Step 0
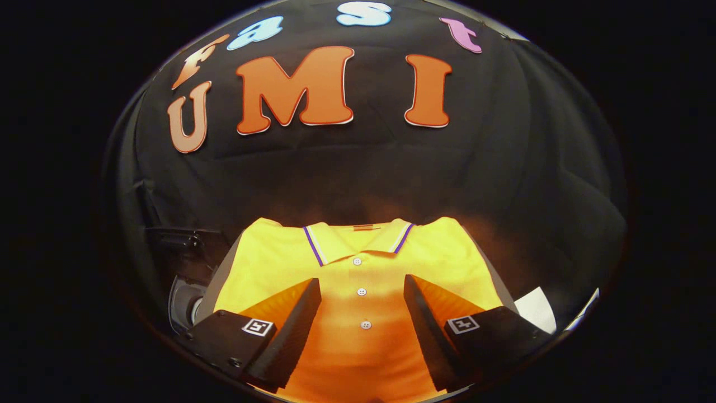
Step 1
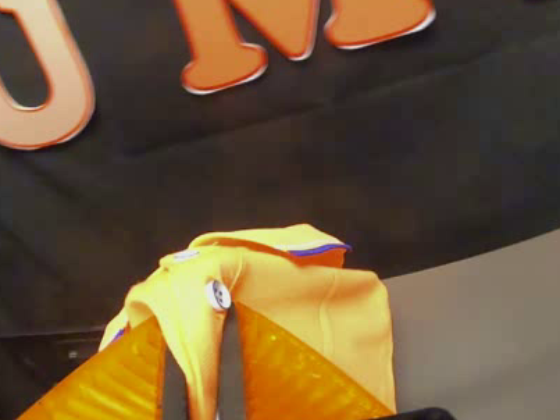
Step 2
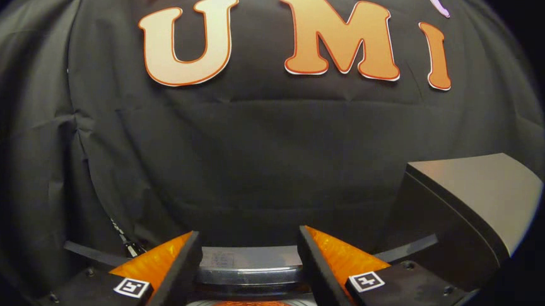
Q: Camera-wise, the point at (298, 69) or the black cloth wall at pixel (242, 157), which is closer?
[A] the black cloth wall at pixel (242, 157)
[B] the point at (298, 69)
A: [B]
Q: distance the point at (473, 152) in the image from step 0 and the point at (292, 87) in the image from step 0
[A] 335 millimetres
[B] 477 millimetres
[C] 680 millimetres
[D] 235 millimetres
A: [C]
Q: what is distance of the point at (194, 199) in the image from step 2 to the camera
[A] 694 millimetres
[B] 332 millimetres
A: [A]
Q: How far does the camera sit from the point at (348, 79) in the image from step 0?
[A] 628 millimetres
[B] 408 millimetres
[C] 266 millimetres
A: [B]
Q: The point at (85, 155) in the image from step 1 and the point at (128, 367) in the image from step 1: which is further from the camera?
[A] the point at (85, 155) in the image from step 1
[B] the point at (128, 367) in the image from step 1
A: [A]
